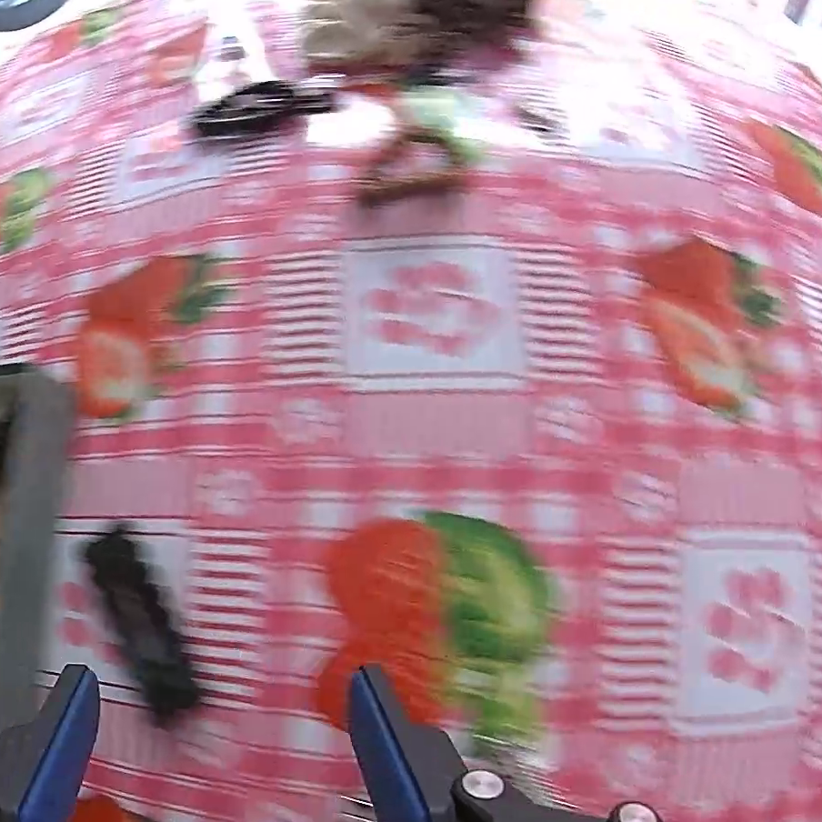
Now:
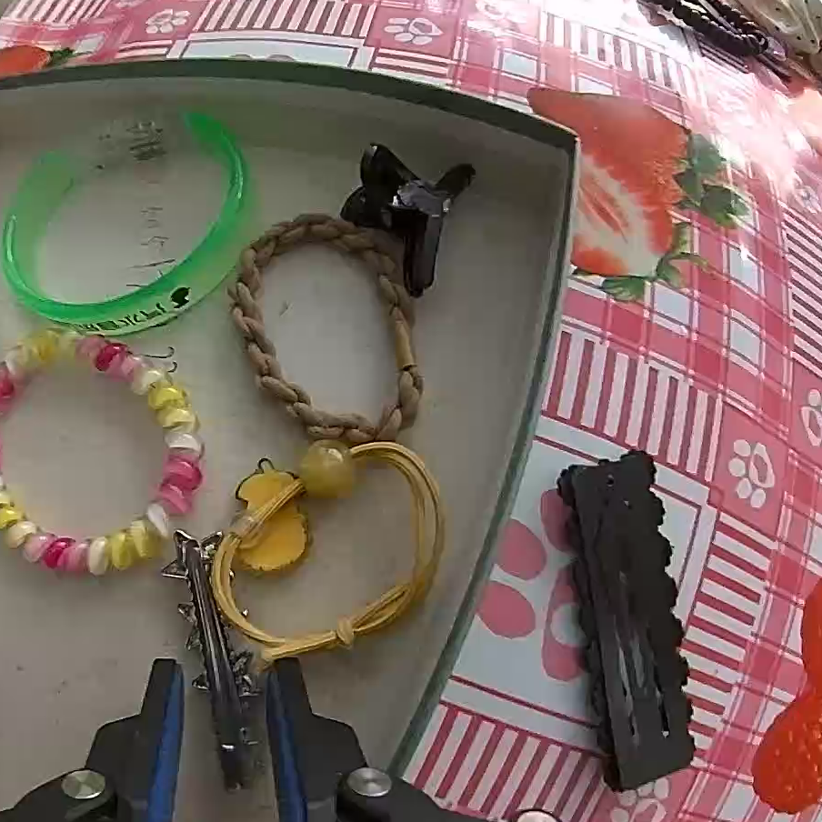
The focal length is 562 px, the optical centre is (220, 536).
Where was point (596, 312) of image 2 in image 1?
[101, 443]
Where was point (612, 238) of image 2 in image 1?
[115, 387]
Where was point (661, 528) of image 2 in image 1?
[154, 557]
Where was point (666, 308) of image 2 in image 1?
[149, 415]
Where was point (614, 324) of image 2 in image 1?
[111, 445]
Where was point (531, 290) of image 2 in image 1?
[56, 453]
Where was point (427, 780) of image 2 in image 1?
hidden
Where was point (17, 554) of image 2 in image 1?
out of view
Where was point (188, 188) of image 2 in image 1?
out of view
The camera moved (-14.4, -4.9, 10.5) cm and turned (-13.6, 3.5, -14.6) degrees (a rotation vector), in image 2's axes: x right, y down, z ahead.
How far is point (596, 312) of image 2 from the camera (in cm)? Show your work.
Match in image 1: (101, 443)
Lens distortion: too large to triangulate
Depth by eye ≈ 11.3 cm
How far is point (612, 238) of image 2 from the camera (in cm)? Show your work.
Match in image 1: (115, 387)
Lens distortion: too large to triangulate
Depth by eye ≈ 11.0 cm
